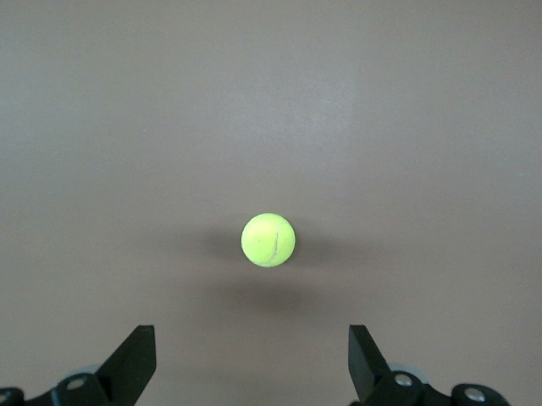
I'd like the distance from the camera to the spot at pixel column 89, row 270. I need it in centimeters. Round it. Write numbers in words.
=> forty-five centimetres
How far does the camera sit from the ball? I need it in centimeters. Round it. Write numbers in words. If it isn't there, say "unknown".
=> thirty-eight centimetres
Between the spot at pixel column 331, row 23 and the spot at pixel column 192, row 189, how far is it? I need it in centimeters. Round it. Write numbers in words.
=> twenty-eight centimetres
